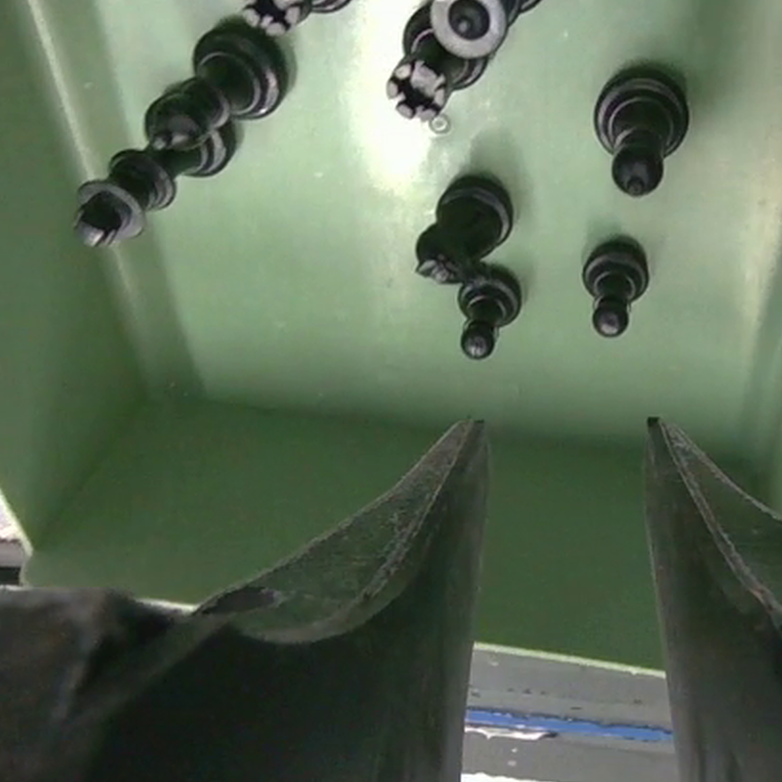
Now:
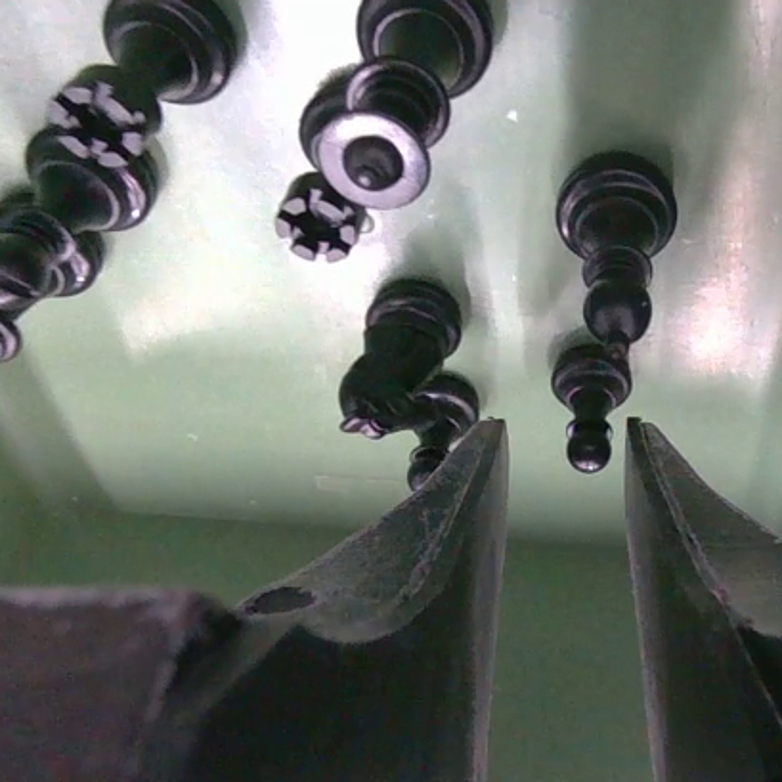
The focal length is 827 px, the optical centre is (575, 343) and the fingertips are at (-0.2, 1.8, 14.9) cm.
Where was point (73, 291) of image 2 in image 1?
[209, 172]
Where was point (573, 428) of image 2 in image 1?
[598, 303]
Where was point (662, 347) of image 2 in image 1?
[674, 248]
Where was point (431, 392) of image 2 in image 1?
[484, 274]
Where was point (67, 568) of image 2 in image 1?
[162, 449]
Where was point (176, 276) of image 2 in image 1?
[288, 169]
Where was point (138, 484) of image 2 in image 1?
[226, 373]
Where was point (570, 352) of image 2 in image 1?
[599, 248]
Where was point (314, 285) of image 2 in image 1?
[397, 180]
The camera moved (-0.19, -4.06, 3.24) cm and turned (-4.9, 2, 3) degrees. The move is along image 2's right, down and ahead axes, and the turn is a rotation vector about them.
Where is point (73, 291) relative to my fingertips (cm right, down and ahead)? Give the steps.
Match in image 1: (209, 172)
Lens distortion: small
Corrected for the turn = (209, 172) rotated by (4.9, -2, -3) degrees = (155, 114)
Parallax in y = 114 - 291 = -177 px
Pixels from centre = 114 - 343 = -229 px
Depth = (focal length · move down - pixels from centre · move ahead) / parallax = (827 · (-4.06) - (-229) · 3.24) / (-177) = (-3357.62 - (-741.96)) / (-177) = -2615.66 / (-177) = 14.8 cm
Right of the camera = (x - centre x) · depth / focal length = (73 - 575) · 14.8 / 827 = -9.0 cm
Down from the camera = (y - centre y) · depth / focal length = (291 - 343) · 14.8 / 827 = -0.9 cm
Offset = (right, down, depth) - fingertips = (-9.0, -0.9, 14.8) - (-0.2, 1.8, 14.9) = (-8.8, -2.7, -0.1) cm
If I closed now, would that point be between the fingertips? no
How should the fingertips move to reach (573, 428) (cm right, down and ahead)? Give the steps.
Match in image 1: (598, 303)
Lens distortion: small
Corrected for the turn = (598, 303) rotated by (4.9, -2, -3) degrees = (565, 231)
Parallax in y = 231 - 428 = -197 px
Pixels from centre = 231 - 343 = -112 px
Depth = (focal length · move down - pixels from centre · move ahead) / parallax = (827 · (-4.06) - (-112) · 3.24) / (-197) = (-3357.62 - (-362.88)) / (-197) = -2994.74 / (-197) = 15.2 cm
Right of the camera = (x - centre x) · depth / focal length = (573 - 575) · 15.2 / 827 = 0.0 cm
Down from the camera = (y - centre y) · depth / focal length = (428 - 343) · 15.2 / 827 = 1.6 cm
Offset = (right, down, depth) - fingertips = (0.0, 1.6, 15.2) - (-0.2, 1.8, 14.9) = (0.2, -0.2, 0.3) cm
If I closed now, would that point be between the fingertips? yes
